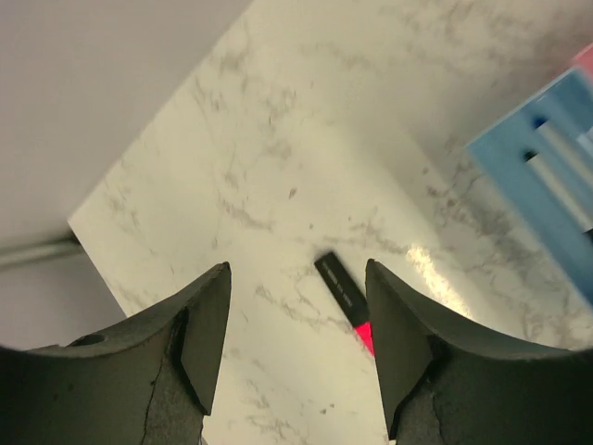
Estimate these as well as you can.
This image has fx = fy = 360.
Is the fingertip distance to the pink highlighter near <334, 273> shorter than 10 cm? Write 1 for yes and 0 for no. 0
